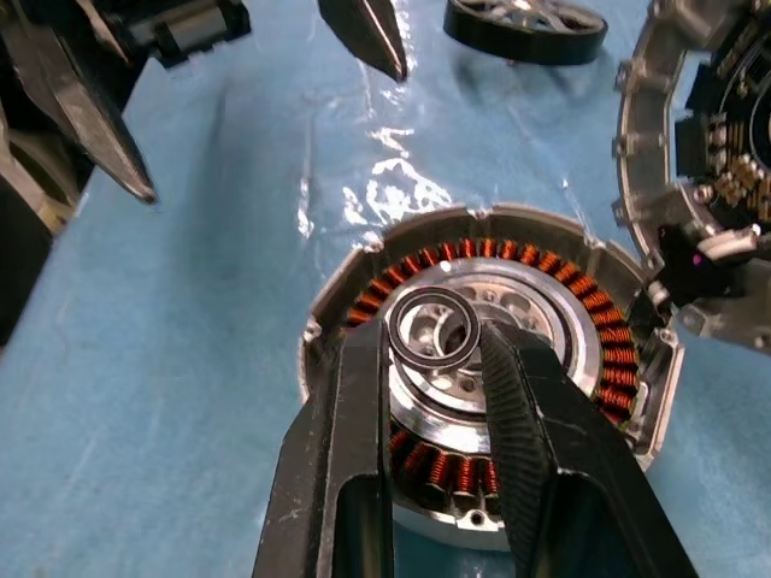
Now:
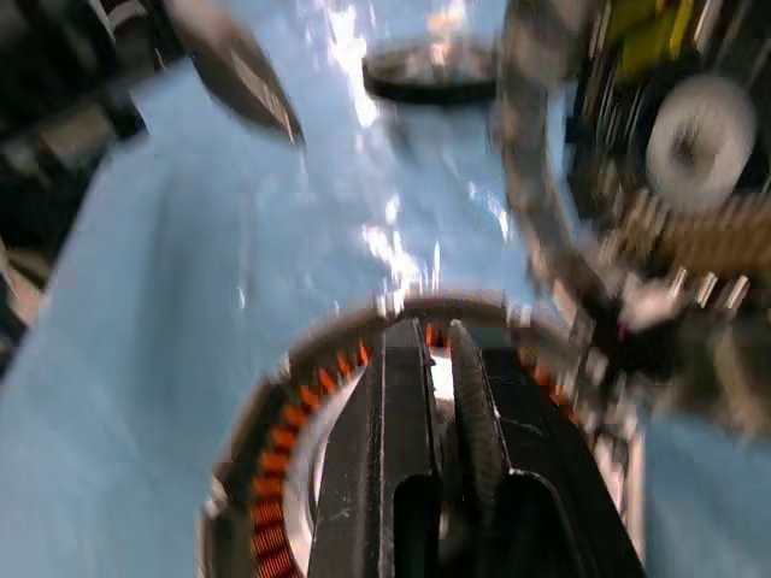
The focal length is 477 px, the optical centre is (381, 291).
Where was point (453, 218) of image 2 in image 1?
[514, 161]
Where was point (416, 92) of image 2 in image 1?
[494, 33]
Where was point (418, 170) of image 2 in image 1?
[483, 109]
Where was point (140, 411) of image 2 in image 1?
[204, 288]
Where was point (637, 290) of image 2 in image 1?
[716, 234]
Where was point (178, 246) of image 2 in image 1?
[237, 143]
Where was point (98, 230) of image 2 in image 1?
[150, 115]
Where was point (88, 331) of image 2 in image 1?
[146, 210]
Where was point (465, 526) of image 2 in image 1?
on the gripper
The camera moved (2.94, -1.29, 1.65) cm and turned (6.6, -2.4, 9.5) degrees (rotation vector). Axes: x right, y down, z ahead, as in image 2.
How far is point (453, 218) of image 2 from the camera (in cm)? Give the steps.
Match in image 1: (514, 161)
Lens distortion: small
Without the rotation = (514, 161) rotated by (-6.6, 2.4, -9.5) degrees = (513, 196)
Parallax in x = 513 − 453 = 60 px
Pixels from centre = 513 − 381 = 132 px
Depth = (focal length × move right − pixels from centre × move ahead) ÷ parallax = (477 × 2.94 − 132 × 1.65) ÷ 60 = (1402.38 − 217.8) ÷ 60 = 1184.58 ÷ 60 = 19.7 cm
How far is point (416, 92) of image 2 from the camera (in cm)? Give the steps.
Match in image 1: (494, 33)
Lens distortion: small
Without the rotation = (494, 33) rotated by (-6.6, 2.4, -9.5) degrees = (471, 82)
Parallax in x = 471 − 416 = 55 px
Pixels from centre = 471 − 381 = 90 px
Depth = (focal length × move right − pixels from centre × move ahead) ÷ parallax = (477 × 2.94 − 90 × 1.65) ÷ 55 = (1402.38 − 148.5) ÷ 55 = 1253.88 ÷ 55 = 22.8 cm
